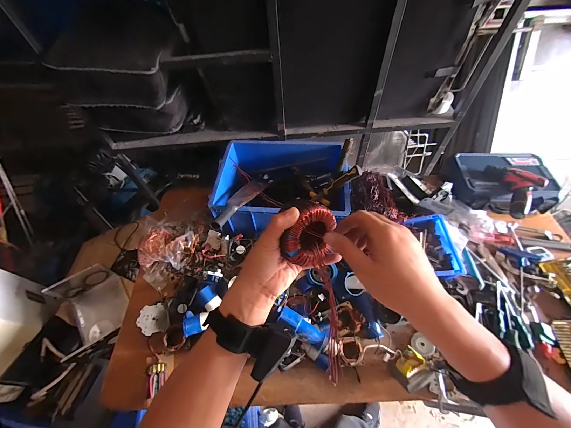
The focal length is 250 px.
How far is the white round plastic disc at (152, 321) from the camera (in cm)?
77.4
